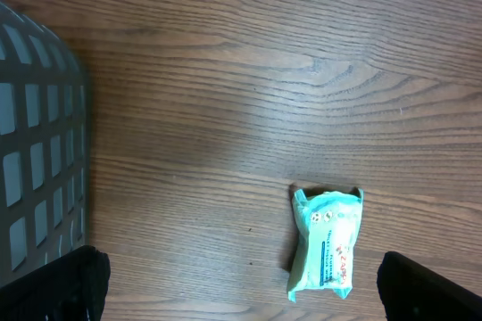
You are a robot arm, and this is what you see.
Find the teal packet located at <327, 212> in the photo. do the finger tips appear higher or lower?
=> lower
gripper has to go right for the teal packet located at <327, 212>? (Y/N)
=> Y
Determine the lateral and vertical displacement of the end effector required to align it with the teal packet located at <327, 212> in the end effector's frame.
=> right by 0.086 metres, down by 0.099 metres
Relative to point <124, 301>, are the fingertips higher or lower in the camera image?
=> higher
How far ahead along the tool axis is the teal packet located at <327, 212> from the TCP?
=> 0.164 metres
